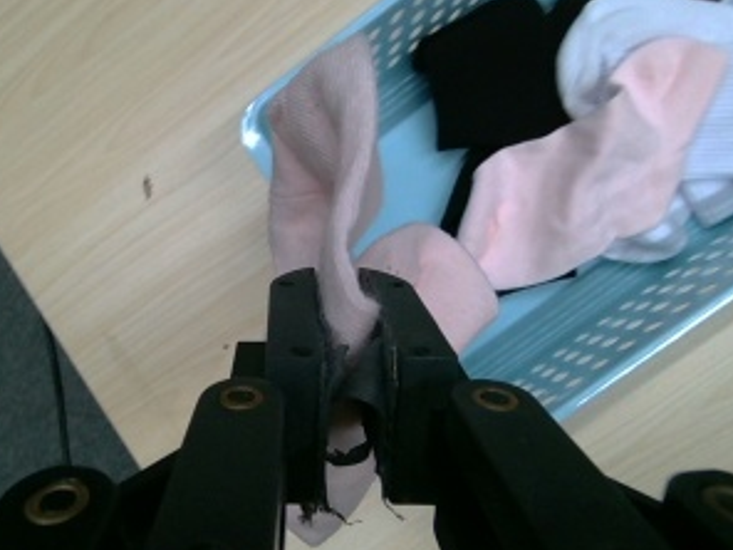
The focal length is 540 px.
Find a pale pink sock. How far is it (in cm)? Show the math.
Pixel: (573, 189)
Edges: (572, 121), (651, 226)
Size in pixels = sqrt((651 - 572)^2 + (226 - 121)^2) = 131 px
True size: about 7.4 cm
Depth = focal length * true size / size in pixels = 540 * 7.4 / 131 = 30.5 cm
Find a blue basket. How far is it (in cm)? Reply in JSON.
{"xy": [583, 328], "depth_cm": 31.2}
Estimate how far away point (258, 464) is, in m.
0.061
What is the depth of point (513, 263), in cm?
31.6
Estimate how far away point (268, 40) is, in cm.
35.9
